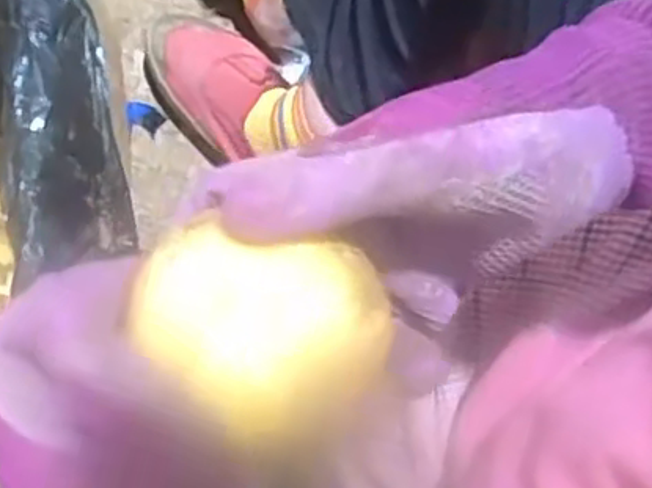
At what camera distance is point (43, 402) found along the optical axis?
0.224 metres

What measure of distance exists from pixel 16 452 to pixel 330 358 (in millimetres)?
91

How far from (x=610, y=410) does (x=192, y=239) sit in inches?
7.02

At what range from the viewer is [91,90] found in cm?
38.7

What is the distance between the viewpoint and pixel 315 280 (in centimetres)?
25.4

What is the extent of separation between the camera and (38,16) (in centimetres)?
37.5

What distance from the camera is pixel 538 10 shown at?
0.504 metres

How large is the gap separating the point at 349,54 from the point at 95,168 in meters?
0.240

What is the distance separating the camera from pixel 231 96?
2.315 feet

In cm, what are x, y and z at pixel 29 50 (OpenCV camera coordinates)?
(-12.4, -8.1, 36.4)

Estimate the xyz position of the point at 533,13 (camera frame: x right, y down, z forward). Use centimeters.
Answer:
(10.4, -11.8, 50.5)

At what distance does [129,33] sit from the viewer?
2.569ft

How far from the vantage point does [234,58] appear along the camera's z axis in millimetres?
721

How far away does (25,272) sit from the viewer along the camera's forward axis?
1.096ft

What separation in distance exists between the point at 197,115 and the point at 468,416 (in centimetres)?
38.8

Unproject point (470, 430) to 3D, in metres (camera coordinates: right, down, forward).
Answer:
(0.064, 0.085, 0.406)
